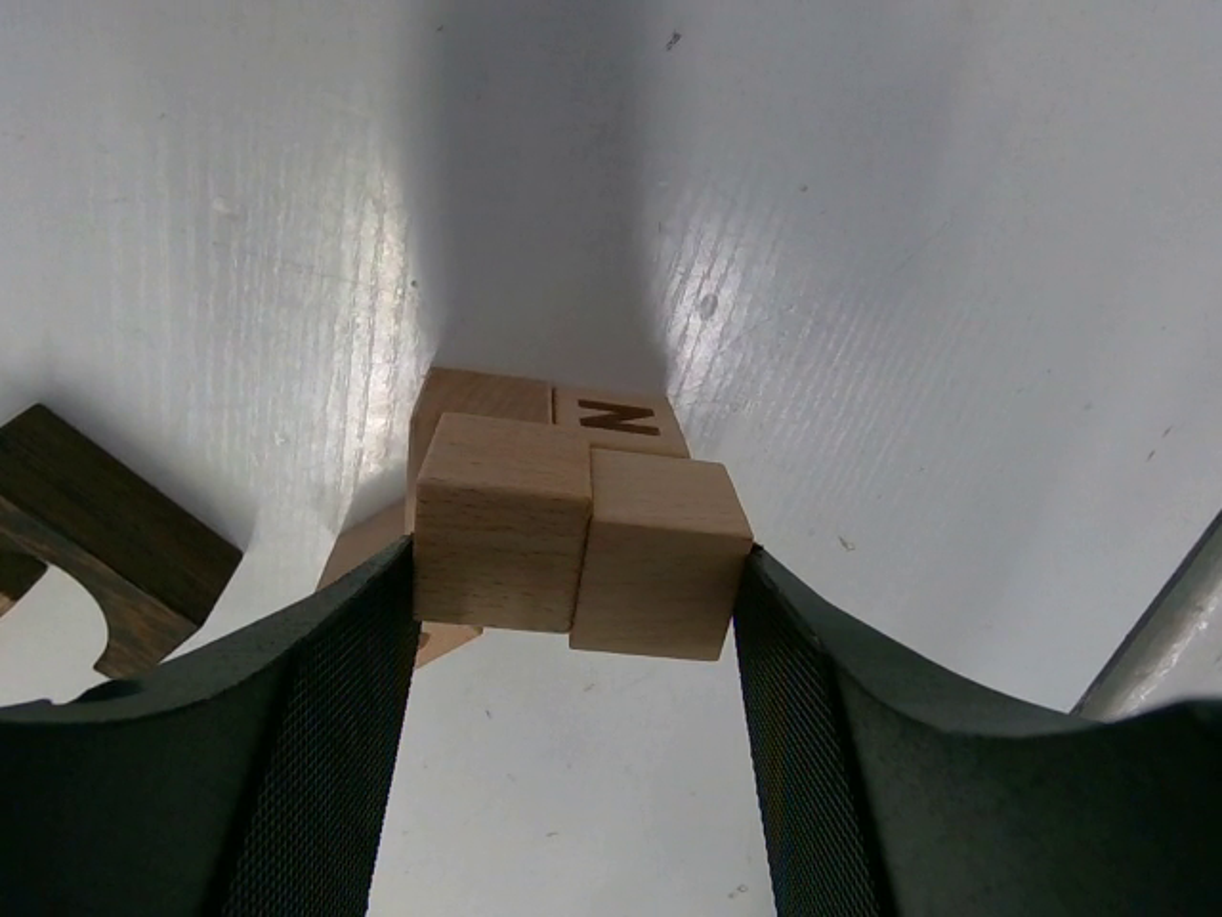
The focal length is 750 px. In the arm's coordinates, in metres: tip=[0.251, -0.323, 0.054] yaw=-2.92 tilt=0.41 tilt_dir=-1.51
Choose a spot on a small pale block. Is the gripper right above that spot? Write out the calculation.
Small pale block: pixel (669, 545)
Going straight down, the gripper lands at: (578, 552)
Offset right in the image: about 0.017 m
Offset up in the image: about 0.011 m
Image right, in the arm's axes = (cos(yaw), sin(yaw)) = (cos(-2.92), sin(-2.92)) = (-0.976, -0.220)
Image up, in the arm's axes = (-sin(yaw), cos(yaw)) = (0.220, -0.976)
Move = offset right * image right + offset up * image up = 0.017 * (-0.976, -0.220) + 0.011 * (0.220, -0.976) = (-0.014, -0.014) m
New position = tip + move = (0.251, -0.323) + (-0.014, -0.014) = (0.237, -0.337) m
Length of the move = sqrt((-0.014)^2 + (-0.014)^2) = 0.01980 m
Lined up (within 0.02 m)? 0.01980 < 0.02, so yes
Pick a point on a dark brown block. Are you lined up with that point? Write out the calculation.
Dark brown block: pixel (79, 511)
Going straight down, the gripper lands at: (578, 552)
Offset right in the image: about -0.111 m
Offset up in the image: about -0.002 m
Image right, in the arm's axes = (cos(yaw), sin(yaw)) = (cos(-2.92), sin(-2.92)) = (-0.976, -0.220)
Image up, in the arm's axes = (-sin(yaw), cos(yaw)) = (0.220, -0.976)
Move = offset right * image right + offset up * image up = -0.111 * (-0.976, -0.220) + (-0.002) * (0.220, -0.976) = (0.108, 0.026) m
New position = tip + move = (0.251, -0.323) + (0.108, 0.026) = (0.359, -0.297) m
Length of the move = sqrt(0.108^2 + 0.026^2) = 0.111 m
Lined up (within 0.02 m)? 0.111 >= 0.02, so no
